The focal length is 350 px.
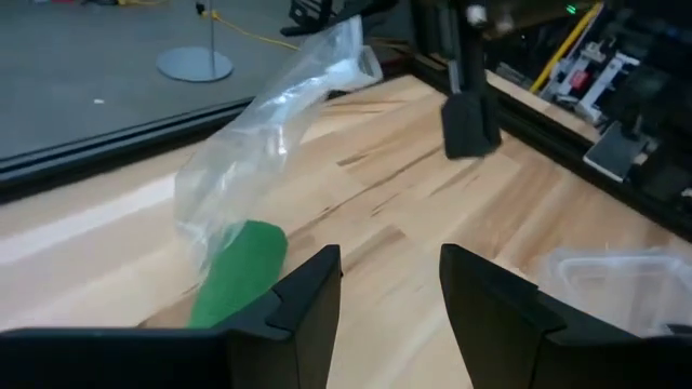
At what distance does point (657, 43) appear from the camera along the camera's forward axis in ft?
7.177

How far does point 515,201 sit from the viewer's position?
0.389 metres

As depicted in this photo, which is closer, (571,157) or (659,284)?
(659,284)

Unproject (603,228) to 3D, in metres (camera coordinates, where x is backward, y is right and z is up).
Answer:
(-0.389, 0.286, -0.034)

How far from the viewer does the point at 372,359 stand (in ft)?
0.760

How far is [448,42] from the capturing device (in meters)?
0.179

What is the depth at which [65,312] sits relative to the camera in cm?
21.1

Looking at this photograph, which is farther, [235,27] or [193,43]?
[235,27]

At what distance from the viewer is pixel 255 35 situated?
240.9 cm

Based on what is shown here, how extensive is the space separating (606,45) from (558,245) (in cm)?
277.1

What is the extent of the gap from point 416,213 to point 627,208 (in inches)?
11.55

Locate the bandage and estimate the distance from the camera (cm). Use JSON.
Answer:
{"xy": [240, 273], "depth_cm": 21.8}

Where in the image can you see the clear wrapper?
(283, 113)

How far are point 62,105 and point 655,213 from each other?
78.62 inches

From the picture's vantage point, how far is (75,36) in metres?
1.918

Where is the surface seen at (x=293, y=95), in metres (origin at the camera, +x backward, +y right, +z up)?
(-0.188, -0.030, 0.055)

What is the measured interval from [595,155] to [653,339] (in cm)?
51.8

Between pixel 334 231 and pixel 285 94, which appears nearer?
pixel 285 94

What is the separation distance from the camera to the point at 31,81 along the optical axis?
61.97 inches
